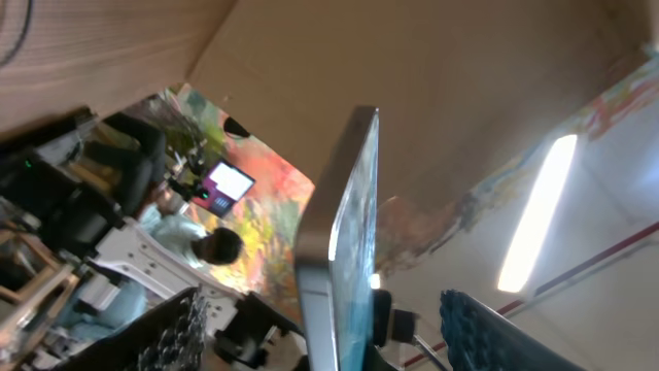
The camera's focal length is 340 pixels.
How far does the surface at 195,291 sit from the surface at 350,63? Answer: 0.802 meters
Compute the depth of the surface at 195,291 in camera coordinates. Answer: 0.092 meters
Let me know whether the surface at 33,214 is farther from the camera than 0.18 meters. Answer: yes
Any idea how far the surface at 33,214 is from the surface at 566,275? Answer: 2.801 meters
